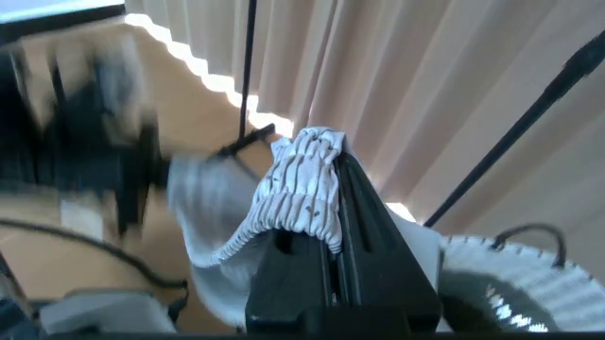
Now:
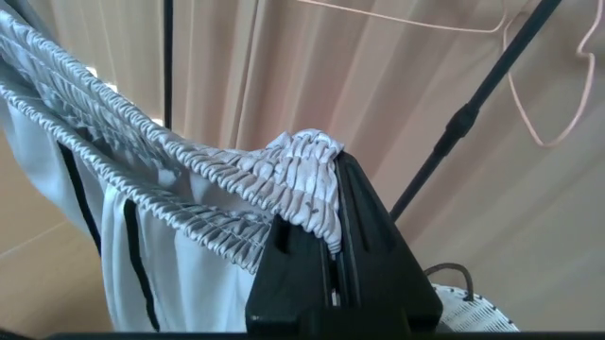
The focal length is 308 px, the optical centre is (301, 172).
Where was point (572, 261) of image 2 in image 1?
out of view
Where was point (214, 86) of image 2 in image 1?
[297, 42]
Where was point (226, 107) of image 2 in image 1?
[308, 63]
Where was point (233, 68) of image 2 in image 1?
[320, 21]
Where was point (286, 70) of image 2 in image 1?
[376, 22]
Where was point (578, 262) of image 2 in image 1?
out of view
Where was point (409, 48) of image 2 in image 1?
out of view
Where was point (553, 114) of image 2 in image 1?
out of view
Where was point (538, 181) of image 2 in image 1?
out of view
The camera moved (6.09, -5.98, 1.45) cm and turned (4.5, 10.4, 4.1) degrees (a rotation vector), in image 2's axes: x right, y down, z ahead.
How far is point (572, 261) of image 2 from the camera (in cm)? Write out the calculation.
In image 1: out of view, so can't triangulate
Depth by eye ≈ 71.0 cm
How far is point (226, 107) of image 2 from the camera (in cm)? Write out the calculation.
In image 1: (308, 63)
Lens distortion: small
With the camera's turn undone = (308, 63) rotated by (-4.5, -10.4, -4.1) degrees = (245, 90)
Parallax in x = 245 - 226 = 19 px
Pixels from centre = 245 - 301 = -56 px
Depth = (focal length × move right - pixels from centre × move ahead) / parallax = (308 × 6.09 - (-56) × 1.45) / 19 = (1875.72 - (-81.2)) / 19 = 1956.92 / 19 = 103.0 cm
